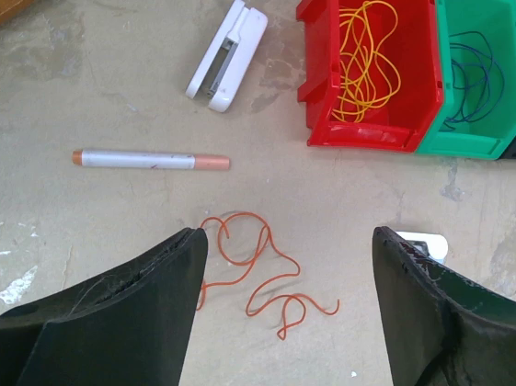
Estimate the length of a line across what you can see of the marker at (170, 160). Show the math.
Actual span ~ 12.2 cm
Edge pixels: (72, 157), (229, 163)
Span in pixels = sqrt((229 - 72)**2 + (163 - 157)**2) = 157 px
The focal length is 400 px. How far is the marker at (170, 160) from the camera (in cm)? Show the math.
Distance = focal length * actual span / span in pixels = 400 * 12.2 / 157 = 31.1 cm
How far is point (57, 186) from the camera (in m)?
0.304
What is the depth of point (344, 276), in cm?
39.2
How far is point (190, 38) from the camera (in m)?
0.366
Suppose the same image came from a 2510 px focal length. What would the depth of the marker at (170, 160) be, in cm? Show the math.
Distance = focal length * actual span / span in pixels = 2510 * 12.2 / 157 = 195.0 cm
